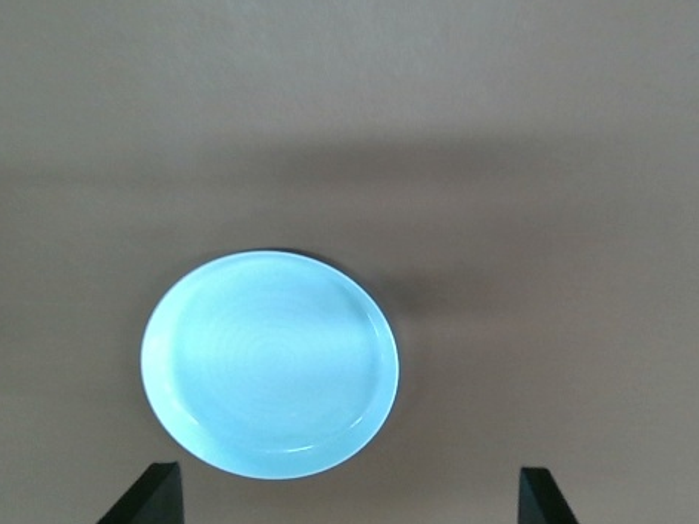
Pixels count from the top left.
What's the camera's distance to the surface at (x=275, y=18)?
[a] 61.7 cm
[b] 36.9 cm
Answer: [b]
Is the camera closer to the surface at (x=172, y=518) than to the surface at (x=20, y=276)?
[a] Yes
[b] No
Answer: [a]
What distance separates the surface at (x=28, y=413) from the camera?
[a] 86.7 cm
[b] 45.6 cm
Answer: [b]
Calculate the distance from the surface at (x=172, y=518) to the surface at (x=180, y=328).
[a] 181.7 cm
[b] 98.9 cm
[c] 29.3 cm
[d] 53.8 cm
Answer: [c]
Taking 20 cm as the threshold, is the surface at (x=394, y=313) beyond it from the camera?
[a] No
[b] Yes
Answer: [b]
